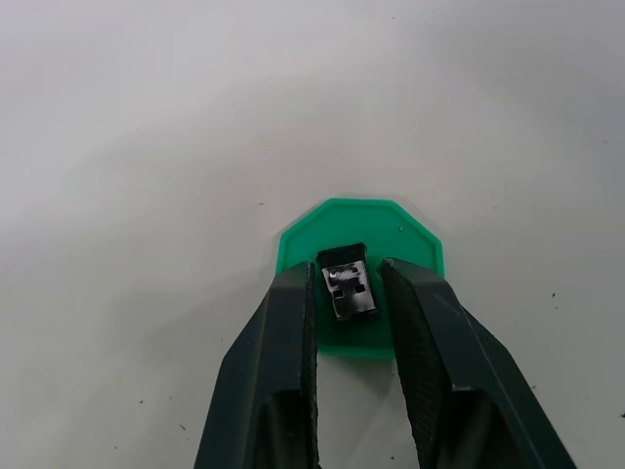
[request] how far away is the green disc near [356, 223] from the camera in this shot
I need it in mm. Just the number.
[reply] 113
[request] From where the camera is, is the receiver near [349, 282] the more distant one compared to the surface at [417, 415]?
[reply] yes
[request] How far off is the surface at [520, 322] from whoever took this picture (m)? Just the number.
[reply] 0.099
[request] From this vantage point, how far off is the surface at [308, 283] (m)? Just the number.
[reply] 0.082
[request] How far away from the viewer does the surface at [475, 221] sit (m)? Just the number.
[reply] 0.114
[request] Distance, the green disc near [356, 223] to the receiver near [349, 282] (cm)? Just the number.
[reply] 2.1
